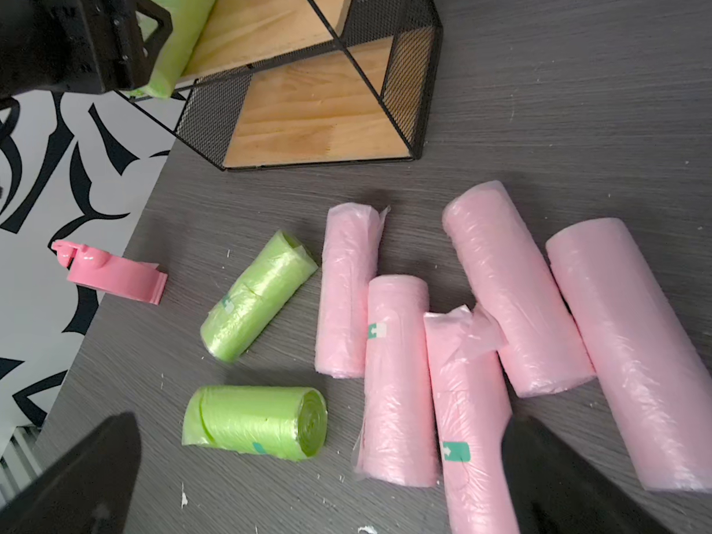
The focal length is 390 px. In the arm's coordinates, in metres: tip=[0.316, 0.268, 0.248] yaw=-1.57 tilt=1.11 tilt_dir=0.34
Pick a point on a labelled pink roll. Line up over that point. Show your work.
Labelled pink roll: at (469, 421)
Spot straight below the gripper: (520, 454)
Offset right in the image ≈ -0.017 m
Offset up in the image ≈ 0.015 m
Image right, in the arm's axes = (cos(yaw), sin(yaw)) = (cos(-1.57), sin(-1.57)) = (0.001, -1.000)
Image up, in the arm's axes = (-sin(yaw), cos(yaw)) = (1.000, 0.001)
Move = offset right × image right + offset up × image up = -0.017 × (0.001, -1.000) + 0.015 × (1.000, 0.001) = (0.015, 0.017) m
Goal = tip + move = (0.316, 0.268) + (0.015, 0.017) = (0.331, 0.285) m
Length of the move = √(0.015² + 0.017²) = 0.023 m
Lined up to begin with (within 0.02 m)? 0.023 ≥ 0.02, so no
